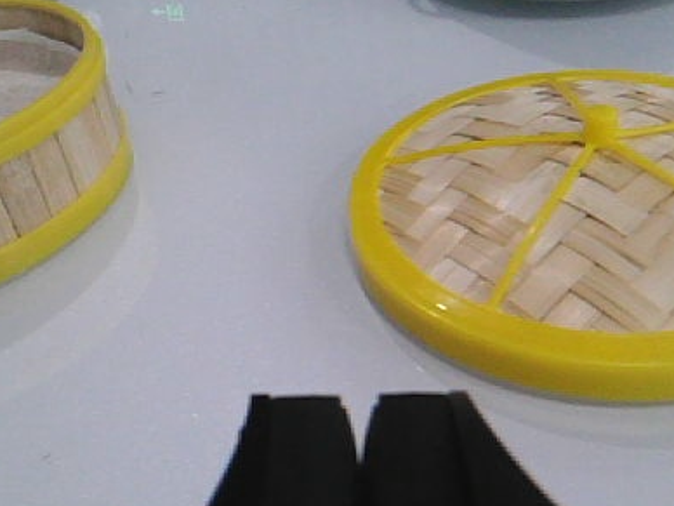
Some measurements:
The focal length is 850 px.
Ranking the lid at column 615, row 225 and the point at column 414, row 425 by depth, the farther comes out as the lid at column 615, row 225.
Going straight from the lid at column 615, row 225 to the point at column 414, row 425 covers 239 millimetres.
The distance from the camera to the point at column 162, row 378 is 333 millimetres.
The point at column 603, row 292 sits 307 millimetres from the camera.
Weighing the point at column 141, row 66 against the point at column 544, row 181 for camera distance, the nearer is the point at column 544, row 181.
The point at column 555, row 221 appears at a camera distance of 331 millimetres.
